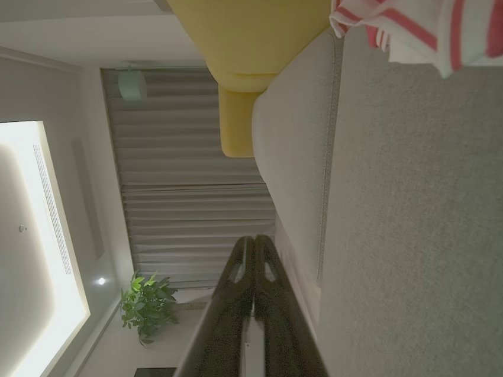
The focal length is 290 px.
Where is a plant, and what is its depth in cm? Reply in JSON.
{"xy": [147, 302], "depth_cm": 328.2}
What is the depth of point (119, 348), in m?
3.22
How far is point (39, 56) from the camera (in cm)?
246.6
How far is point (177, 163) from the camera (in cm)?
358.5
